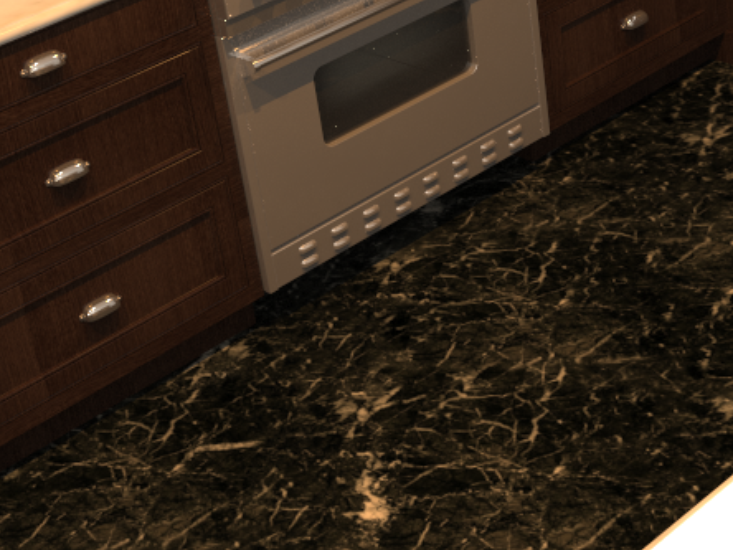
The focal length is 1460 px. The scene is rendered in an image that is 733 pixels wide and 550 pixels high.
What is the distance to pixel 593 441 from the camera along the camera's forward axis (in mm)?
2841

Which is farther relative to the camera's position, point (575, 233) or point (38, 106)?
point (575, 233)

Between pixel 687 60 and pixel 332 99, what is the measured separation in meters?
1.35

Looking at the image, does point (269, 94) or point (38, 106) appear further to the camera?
point (269, 94)

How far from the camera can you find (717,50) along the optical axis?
4.14m

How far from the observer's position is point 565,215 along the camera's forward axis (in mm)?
3544

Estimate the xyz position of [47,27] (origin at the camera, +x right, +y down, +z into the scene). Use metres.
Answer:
(-0.59, -0.45, 2.64)

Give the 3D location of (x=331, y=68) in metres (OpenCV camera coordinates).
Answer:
(-0.07, -0.45, 3.15)

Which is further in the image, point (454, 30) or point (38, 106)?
point (454, 30)

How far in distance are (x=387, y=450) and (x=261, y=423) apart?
0.91ft

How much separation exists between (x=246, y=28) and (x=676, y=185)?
4.04 ft

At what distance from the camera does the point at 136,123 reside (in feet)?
9.39

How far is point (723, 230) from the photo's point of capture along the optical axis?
3401 millimetres

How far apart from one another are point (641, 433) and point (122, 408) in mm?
1050

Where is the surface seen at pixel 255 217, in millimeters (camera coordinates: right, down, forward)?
(-237, -122, 3118)

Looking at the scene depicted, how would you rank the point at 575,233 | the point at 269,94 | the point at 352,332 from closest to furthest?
the point at 269,94
the point at 352,332
the point at 575,233

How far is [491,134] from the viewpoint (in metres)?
3.54

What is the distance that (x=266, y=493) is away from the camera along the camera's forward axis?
2.83 metres

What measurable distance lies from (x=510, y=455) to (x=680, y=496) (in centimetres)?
32

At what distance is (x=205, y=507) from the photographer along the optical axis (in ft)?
9.23

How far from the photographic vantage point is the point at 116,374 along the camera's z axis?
303 centimetres

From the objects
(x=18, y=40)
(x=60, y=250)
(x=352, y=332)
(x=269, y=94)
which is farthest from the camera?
(x=352, y=332)

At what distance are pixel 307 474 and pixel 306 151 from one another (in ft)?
2.31
